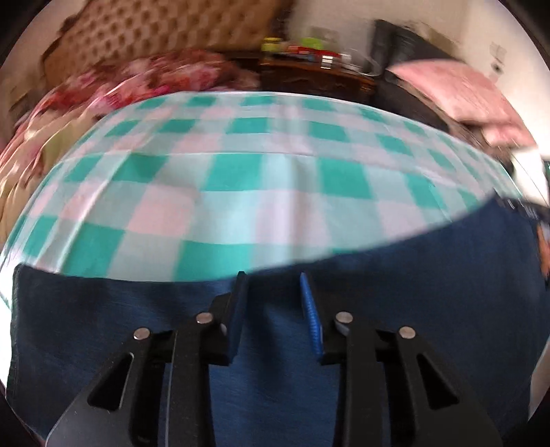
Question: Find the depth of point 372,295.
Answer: approximately 12.3 centimeters

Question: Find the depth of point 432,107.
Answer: approximately 57.8 centimeters

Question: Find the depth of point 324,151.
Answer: approximately 24.3 centimeters

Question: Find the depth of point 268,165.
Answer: approximately 21.7 centimeters

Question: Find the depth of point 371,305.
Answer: approximately 11.9 centimeters

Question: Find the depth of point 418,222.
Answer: approximately 18.1 centimeters

